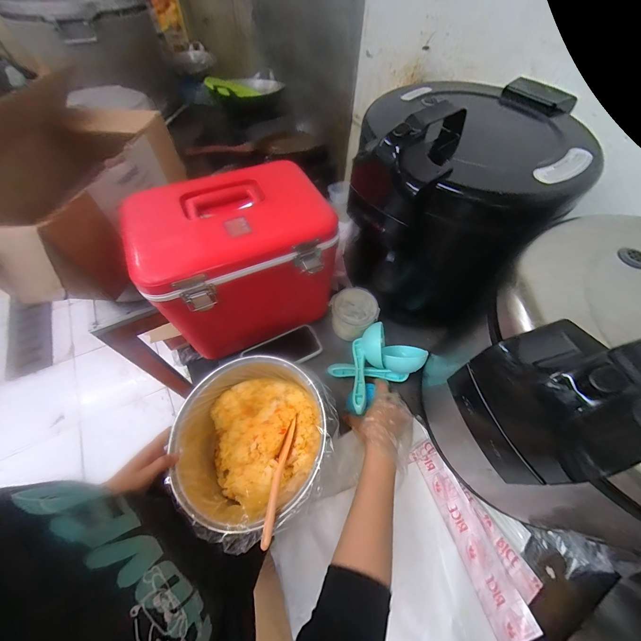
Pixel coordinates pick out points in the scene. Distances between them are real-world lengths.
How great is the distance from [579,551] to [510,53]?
1.097 metres

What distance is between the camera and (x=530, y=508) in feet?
1.368

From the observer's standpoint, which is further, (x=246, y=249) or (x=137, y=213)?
(x=137, y=213)

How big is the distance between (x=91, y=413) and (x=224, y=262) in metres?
1.753

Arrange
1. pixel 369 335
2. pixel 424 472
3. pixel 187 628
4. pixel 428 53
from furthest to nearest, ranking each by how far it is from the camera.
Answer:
pixel 428 53 → pixel 369 335 → pixel 424 472 → pixel 187 628

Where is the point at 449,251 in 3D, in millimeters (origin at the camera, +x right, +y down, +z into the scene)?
(242, -130, 503)

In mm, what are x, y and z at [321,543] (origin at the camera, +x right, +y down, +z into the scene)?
(1, 348, 420)

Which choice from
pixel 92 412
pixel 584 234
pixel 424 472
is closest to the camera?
pixel 584 234

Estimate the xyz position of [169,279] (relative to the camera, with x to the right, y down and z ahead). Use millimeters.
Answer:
(-208, -56, 371)

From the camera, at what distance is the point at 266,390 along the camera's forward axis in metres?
0.496

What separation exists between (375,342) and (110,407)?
1695mm

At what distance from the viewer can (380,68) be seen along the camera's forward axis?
102.7cm

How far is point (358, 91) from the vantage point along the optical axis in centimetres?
111.8

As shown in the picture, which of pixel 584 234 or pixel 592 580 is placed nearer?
pixel 584 234

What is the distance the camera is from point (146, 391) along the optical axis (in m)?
1.507

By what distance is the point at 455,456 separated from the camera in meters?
0.480

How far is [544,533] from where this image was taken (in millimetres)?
458

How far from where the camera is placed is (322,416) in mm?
383

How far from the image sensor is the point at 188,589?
9.82 inches

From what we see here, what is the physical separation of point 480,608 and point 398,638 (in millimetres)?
129

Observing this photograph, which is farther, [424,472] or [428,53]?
[428,53]

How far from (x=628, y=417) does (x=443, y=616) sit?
1.292 ft

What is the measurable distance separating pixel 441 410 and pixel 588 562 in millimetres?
300
